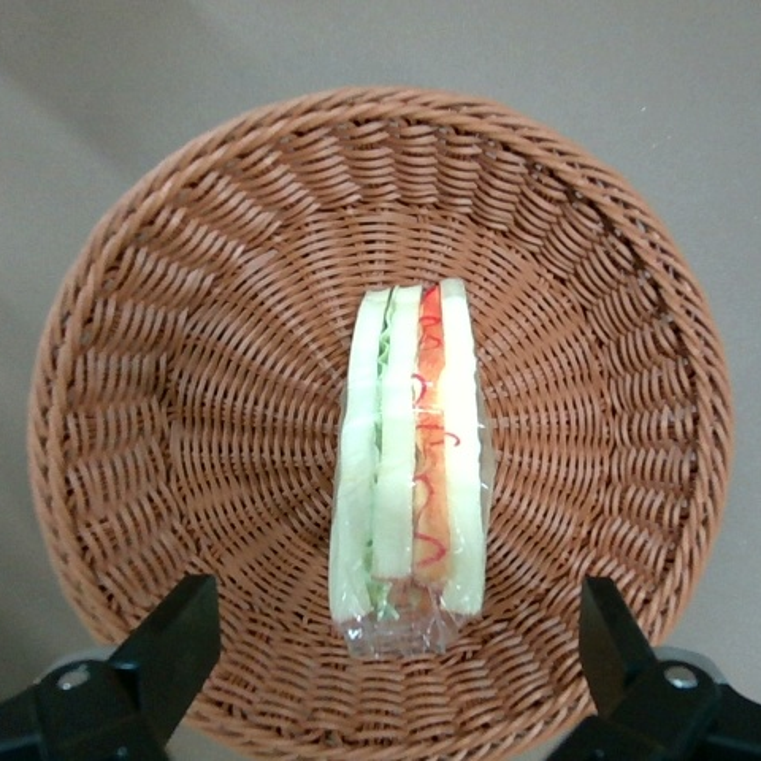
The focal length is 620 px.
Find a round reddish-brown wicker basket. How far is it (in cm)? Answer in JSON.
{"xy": [189, 373], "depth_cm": 29.3}
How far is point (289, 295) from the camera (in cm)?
29.4
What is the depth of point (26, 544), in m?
0.305
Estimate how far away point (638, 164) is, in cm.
31.1
